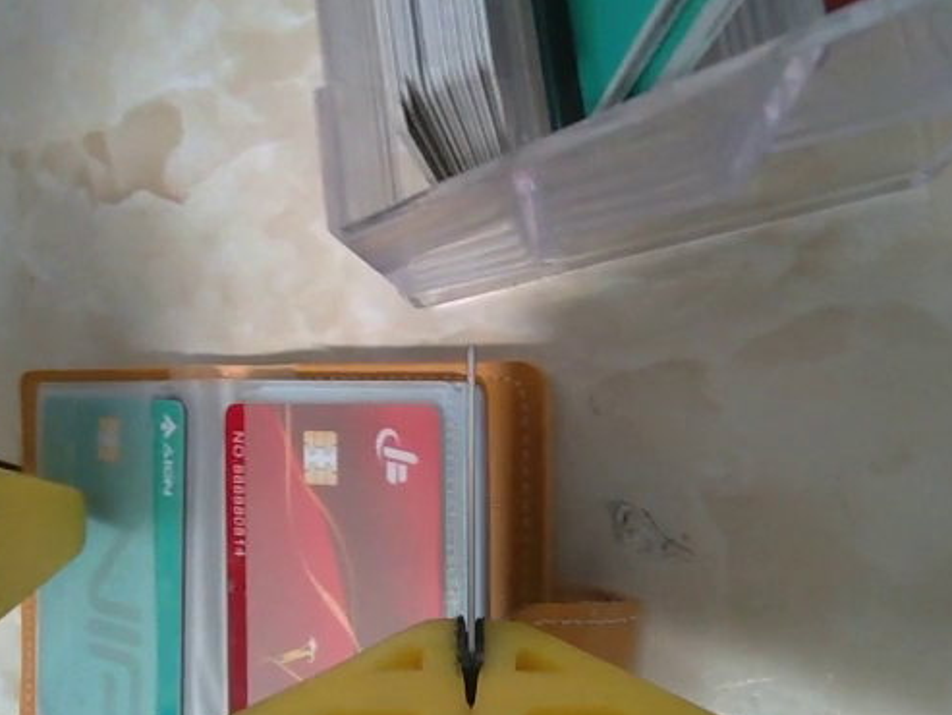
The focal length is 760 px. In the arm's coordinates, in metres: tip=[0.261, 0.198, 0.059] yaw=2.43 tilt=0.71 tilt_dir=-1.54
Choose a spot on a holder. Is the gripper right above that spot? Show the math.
Holder: at (514, 486)
Going straight down, the gripper lands at: (598, 593)
Gap right in the image: about -0.013 m
Gap up in the image: about 0.018 m
Image right, in the arm's axes = (cos(yaw), sin(yaw)) = (cos(2.43), sin(2.43)) = (-0.757, 0.653)
Image up, in the arm's axes = (-sin(yaw), cos(yaw)) = (-0.653, -0.757)
Move = gap right * image right + gap up * image up = -0.013 * (-0.757, 0.653) + 0.018 * (-0.653, -0.757) = (-0.002, -0.022) m
Target = tip + move = (0.261, 0.198) + (-0.002, -0.022) = (0.259, 0.176) m
Length of the move = sqrt((-0.002)^2 + (-0.022)^2) = 0.022 m
Lined up (within 0.02 m)? 0.022 >= 0.02, so no
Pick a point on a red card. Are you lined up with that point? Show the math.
Red card: at (335, 542)
Going straight down, the gripper lands at: (598, 593)
Gap right in the image: about -0.053 m
Gap up in the image: about 0.005 m
Image right, in the arm's axes = (cos(yaw), sin(yaw)) = (cos(2.43), sin(2.43)) = (-0.757, 0.653)
Image up, in the arm's axes = (-sin(yaw), cos(yaw)) = (-0.653, -0.757)
Move = gap right * image right + gap up * image up = -0.053 * (-0.757, 0.653) + 0.005 * (-0.653, -0.757) = (0.037, -0.038) m
Target = tip + move = (0.261, 0.198) + (0.037, -0.038) = (0.298, 0.160) m
Length of the move = sqrt(0.037^2 + (-0.038)^2) = 0.053 m
Lined up (within 0.02 m)? 0.053 >= 0.02, so no
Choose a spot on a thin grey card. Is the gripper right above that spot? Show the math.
Thin grey card: at (470, 486)
Going straight down, the gripper lands at: (598, 593)
Gap right in the image: about -0.016 m
Gap up in the image: about 0.019 m
Image right, in the arm's axes = (cos(yaw), sin(yaw)) = (cos(2.43), sin(2.43)) = (-0.757, 0.653)
Image up, in the arm's axes = (-sin(yaw), cos(yaw)) = (-0.653, -0.757)
Move = gap right * image right + gap up * image up = -0.016 * (-0.757, 0.653) + 0.019 * (-0.653, -0.757) = (0.000, -0.025) m
Target = tip + move = (0.261, 0.198) + (0.000, -0.025) = (0.261, 0.173) m
Length of the move = sqrt(0.000^2 + (-0.025)^2) = 0.025 m
Lined up (within 0.02 m)? 0.025 >= 0.02, so no
